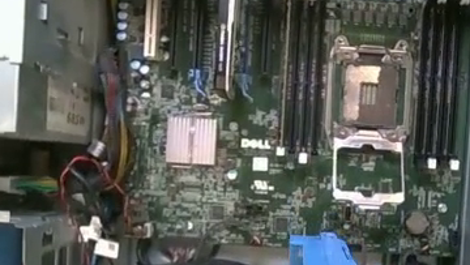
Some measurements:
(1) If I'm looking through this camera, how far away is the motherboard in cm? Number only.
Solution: 46.0
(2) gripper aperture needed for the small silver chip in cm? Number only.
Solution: 4.3
